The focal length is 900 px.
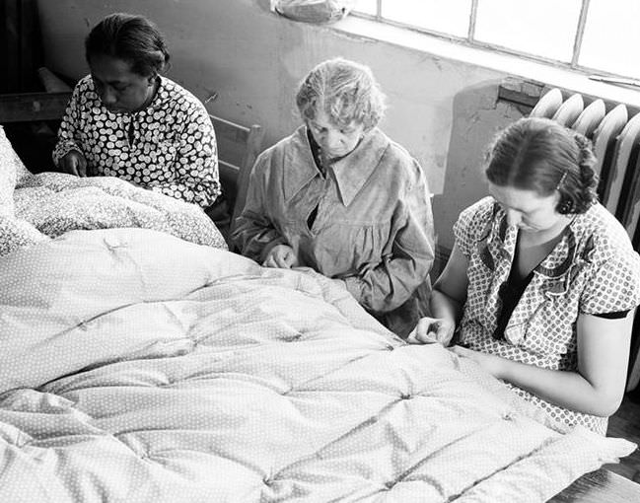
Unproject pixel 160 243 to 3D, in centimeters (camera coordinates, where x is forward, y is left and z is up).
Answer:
(230, 41, 2)

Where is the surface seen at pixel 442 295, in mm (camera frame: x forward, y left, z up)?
(2527, -344, -123)

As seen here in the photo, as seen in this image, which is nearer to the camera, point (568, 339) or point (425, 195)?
point (568, 339)

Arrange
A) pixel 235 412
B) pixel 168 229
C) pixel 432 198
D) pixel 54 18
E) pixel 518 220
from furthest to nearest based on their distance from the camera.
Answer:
pixel 54 18
pixel 432 198
pixel 168 229
pixel 518 220
pixel 235 412

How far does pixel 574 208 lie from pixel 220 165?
232 cm

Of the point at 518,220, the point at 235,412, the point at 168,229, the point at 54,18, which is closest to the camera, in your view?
the point at 235,412

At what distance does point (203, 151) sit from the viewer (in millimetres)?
3133

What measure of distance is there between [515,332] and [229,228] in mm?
1506

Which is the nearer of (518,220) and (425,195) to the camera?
(518,220)

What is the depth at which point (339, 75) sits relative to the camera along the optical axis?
239cm

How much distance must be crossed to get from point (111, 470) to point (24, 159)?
3253 millimetres

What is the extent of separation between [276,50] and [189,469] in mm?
2775

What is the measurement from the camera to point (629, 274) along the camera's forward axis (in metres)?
2.07

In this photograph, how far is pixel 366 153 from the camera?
2.52 m

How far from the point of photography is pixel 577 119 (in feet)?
10.0

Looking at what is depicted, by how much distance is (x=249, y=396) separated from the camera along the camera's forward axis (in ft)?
5.92

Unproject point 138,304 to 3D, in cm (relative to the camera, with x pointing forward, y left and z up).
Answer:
(213, 43, -12)

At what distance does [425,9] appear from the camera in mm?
3793

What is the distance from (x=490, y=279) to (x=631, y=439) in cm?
111

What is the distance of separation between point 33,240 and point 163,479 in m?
0.90

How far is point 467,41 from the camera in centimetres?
362

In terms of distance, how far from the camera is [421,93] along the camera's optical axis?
3598mm
